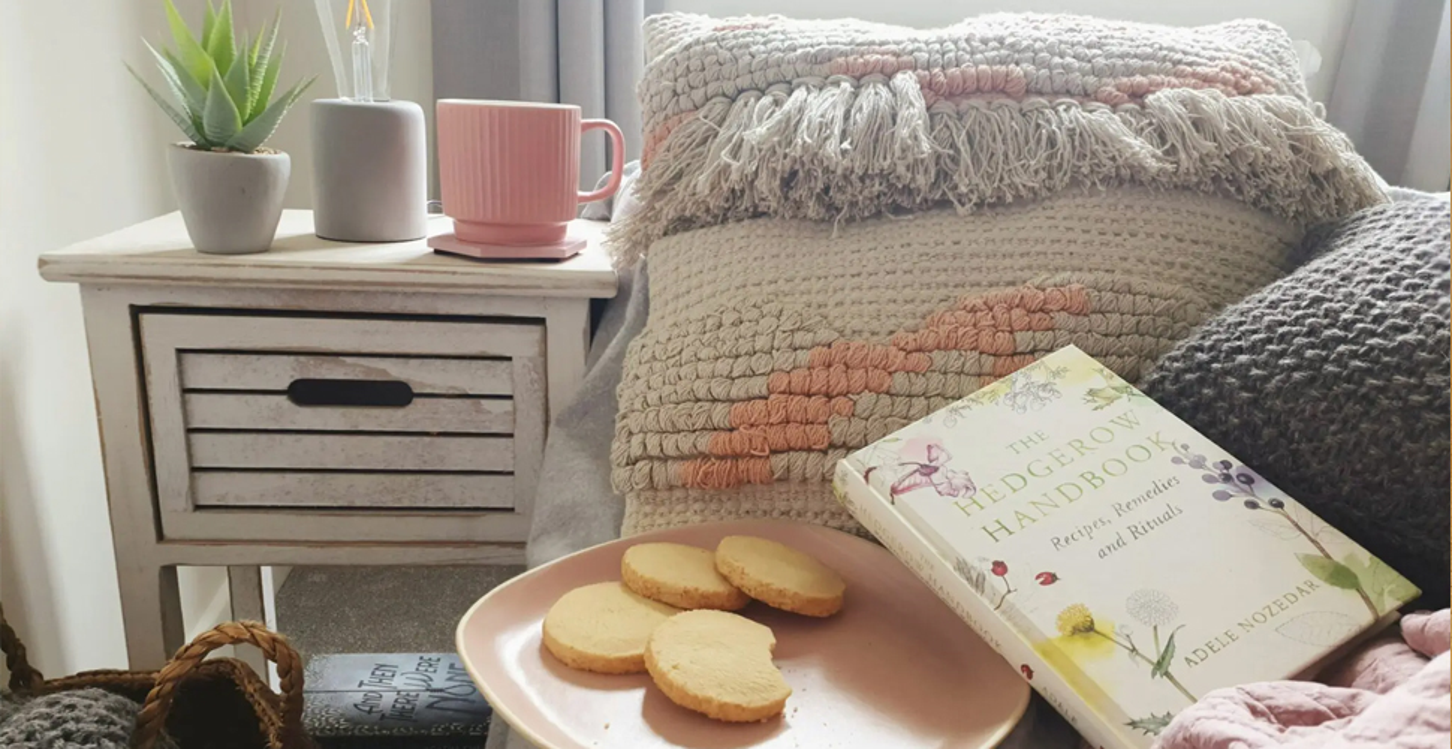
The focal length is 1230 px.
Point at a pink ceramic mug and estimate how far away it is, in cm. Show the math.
Pixel: (515, 168)
Edge pixels: (439, 170), (623, 167)
Span in pixels = √((623 - 439)² + (170 - 167)²) = 184 px
Actual span ≈ 12.2 cm
Distance = focal length × actual span / span in pixels = 1230 × 12.2 / 184 = 81.6 cm
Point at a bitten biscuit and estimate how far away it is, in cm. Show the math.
Pixel: (717, 665)
Edge pixels: (650, 635), (789, 695)
Span in pixels = √((789 - 650)² + (695 - 635)²) = 151 px
Actual span ≈ 6.8 cm
Distance = focal length × actual span / span in pixels = 1230 × 6.8 / 151 = 55.4 cm
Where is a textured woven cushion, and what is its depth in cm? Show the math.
Pixel: (973, 116)
Edge pixels: (644, 116), (1338, 134)
Span in pixels = √((1338 - 644)² + (134 - 116)²) = 694 px
Actual span ≈ 44.0 cm
Distance = focal length × actual span / span in pixels = 1230 × 44.0 / 694 = 78.0 cm
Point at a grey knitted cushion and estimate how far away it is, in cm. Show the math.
Pixel: (1341, 385)
Edge pixels: (1318, 232), (1422, 604)
Span in pixels = √((1422 - 1318)² + (604 - 232)²) = 386 px
Actual span ≈ 18.4 cm
Distance = focal length × actual span / span in pixels = 1230 × 18.4 / 386 = 58.6 cm
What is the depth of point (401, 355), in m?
0.821
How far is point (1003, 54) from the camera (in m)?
0.795
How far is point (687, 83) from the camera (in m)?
0.816
